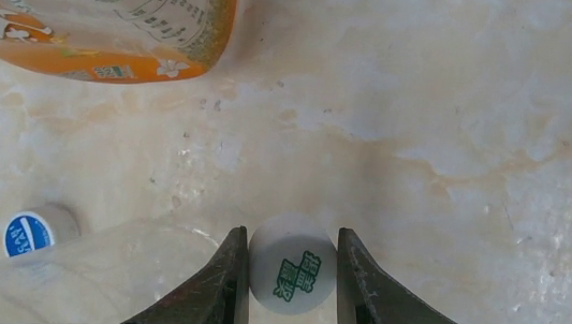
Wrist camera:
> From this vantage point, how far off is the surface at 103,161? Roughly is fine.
213 mm
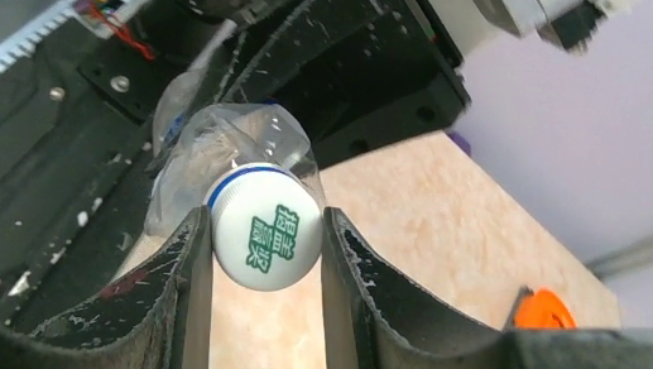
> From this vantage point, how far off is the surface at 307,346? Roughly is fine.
68 mm
